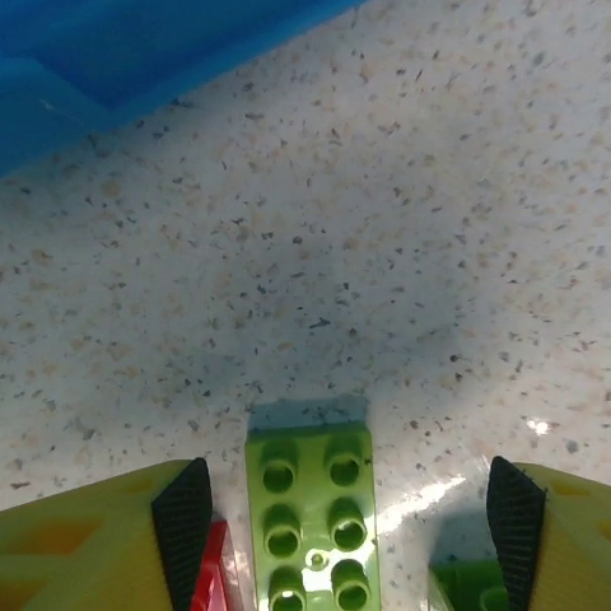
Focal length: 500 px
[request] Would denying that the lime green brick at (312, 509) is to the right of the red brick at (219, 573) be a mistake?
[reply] Yes
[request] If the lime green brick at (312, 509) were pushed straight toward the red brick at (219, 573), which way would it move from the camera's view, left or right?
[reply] Left
